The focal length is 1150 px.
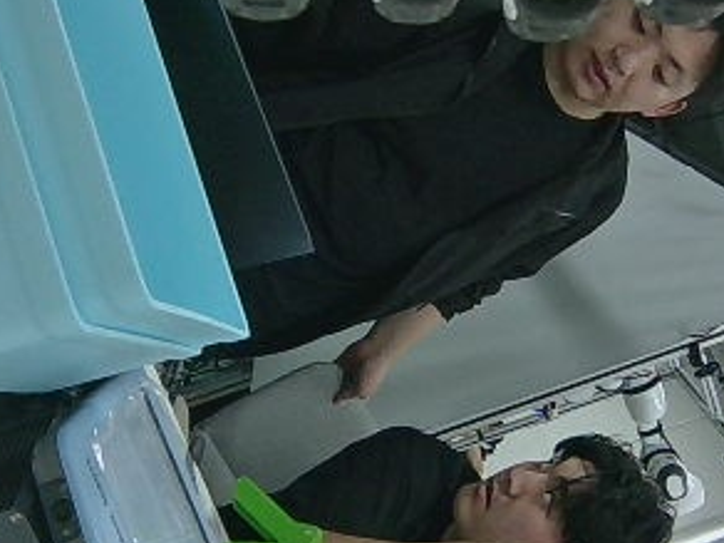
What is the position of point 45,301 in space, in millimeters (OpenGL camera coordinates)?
(-140, -13, -522)

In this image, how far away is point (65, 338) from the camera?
1.763ft

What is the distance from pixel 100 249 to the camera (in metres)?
0.526

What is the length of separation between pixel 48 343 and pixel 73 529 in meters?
0.178

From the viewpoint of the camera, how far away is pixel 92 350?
1.976 ft

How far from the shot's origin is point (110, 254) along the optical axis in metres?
0.525

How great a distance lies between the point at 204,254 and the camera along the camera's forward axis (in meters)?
0.749

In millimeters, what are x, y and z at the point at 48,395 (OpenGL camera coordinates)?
(-199, -79, -746)

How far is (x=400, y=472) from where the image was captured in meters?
1.662

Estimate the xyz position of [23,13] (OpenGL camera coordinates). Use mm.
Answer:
(-156, 119, -540)

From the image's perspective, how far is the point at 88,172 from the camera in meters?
0.529

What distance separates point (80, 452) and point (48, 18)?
26.7 centimetres

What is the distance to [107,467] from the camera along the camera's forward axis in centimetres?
71.9

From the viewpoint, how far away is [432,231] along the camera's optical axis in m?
1.537
